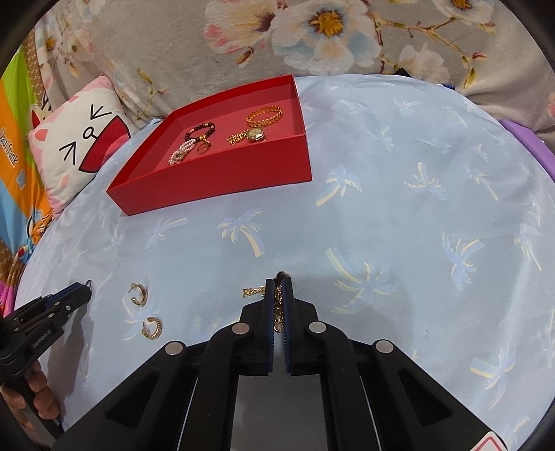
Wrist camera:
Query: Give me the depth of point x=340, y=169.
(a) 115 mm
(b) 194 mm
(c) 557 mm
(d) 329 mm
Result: b
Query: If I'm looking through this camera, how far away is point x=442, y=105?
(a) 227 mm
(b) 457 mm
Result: a
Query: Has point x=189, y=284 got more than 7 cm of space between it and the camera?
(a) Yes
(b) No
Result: a
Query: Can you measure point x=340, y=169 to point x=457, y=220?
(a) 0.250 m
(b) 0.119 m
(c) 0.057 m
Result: b
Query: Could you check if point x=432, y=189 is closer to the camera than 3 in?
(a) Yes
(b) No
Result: b
